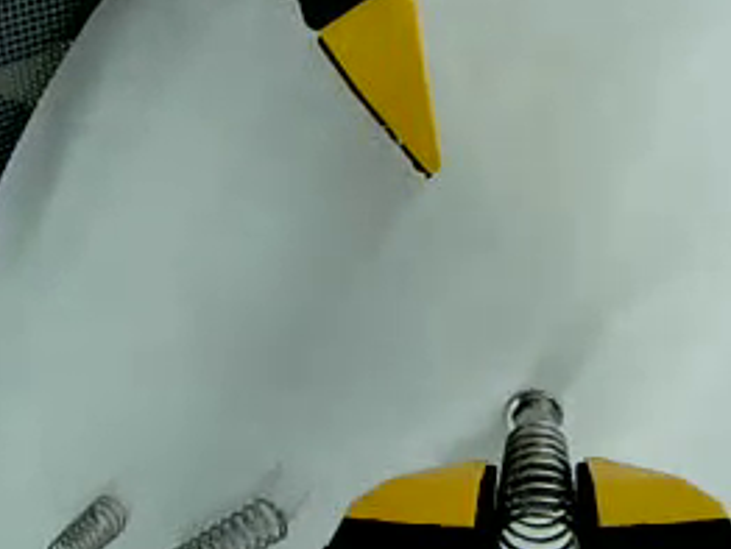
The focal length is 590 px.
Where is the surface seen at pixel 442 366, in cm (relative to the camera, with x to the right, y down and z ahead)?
(2.2, 2.7, 17.3)

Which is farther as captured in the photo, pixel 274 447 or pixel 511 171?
pixel 274 447

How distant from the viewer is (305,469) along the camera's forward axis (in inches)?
7.36

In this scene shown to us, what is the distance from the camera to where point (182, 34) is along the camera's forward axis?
0.191 m

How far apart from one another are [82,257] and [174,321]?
0.048m

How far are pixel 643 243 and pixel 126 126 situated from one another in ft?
0.586

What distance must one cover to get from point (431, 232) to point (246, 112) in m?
0.072

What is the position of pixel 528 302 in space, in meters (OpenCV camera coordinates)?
(0.047, 0.008, 0.166)

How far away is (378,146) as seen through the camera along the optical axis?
175 mm

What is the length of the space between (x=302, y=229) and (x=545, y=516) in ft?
0.368

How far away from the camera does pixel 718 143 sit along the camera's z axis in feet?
0.488

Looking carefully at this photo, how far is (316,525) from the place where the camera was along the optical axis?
18.8 centimetres

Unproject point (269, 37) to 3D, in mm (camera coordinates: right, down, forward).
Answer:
(-35, -75, 182)

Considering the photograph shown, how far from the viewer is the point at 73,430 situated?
212 millimetres

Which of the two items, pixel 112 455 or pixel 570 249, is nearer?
pixel 570 249

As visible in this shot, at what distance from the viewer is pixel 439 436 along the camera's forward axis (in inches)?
6.90

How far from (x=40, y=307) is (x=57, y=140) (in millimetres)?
64

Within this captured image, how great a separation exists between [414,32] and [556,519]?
3.98 inches

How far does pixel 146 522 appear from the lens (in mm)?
207

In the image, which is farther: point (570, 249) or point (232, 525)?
point (232, 525)

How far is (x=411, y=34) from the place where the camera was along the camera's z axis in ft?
0.372

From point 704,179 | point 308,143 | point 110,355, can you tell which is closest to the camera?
point 704,179

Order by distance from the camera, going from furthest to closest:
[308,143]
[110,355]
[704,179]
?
1. [110,355]
2. [308,143]
3. [704,179]
